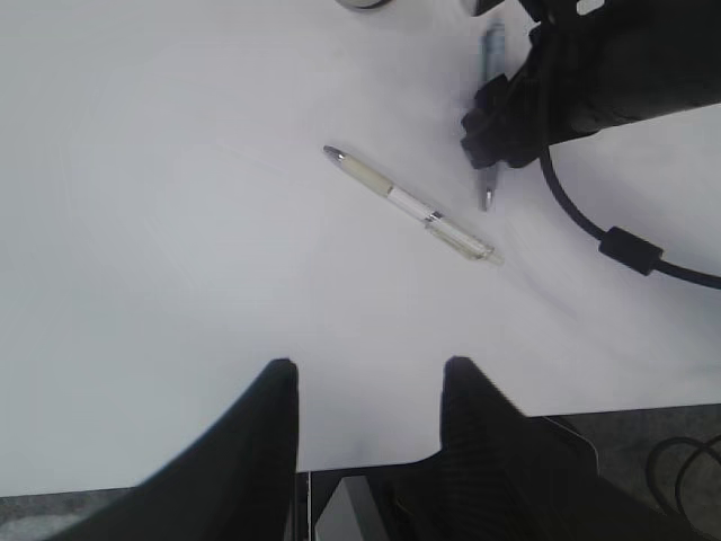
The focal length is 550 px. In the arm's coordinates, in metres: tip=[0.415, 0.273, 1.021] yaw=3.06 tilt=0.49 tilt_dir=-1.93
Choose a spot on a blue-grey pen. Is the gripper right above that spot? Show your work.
Blue-grey pen: pixel (493, 38)
Spot straight below the gripper: (311, 338)
Offset right in the picture ≈ 0.130 m
Offset up in the picture ≈ 0.217 m
Picture right, in the arm's axes = (cos(yaw), sin(yaw)) = (cos(3.06), sin(3.06)) = (-0.997, 0.082)
Picture up, in the arm's axes = (-sin(yaw), cos(yaw)) = (-0.082, -0.997)
Move = offset right × picture right + offset up × picture up = 0.130 × (-0.997, 0.082) + 0.217 × (-0.082, -0.997) = (-0.147, -0.206) m
New position = tip + move = (0.415, 0.273) + (-0.147, -0.206) = (0.268, 0.067) m
Length of the move = √((-0.147)² + (-0.206)²) = 0.253 m
Lined up (within 0.02 m)? 0.253 ≥ 0.02, so no
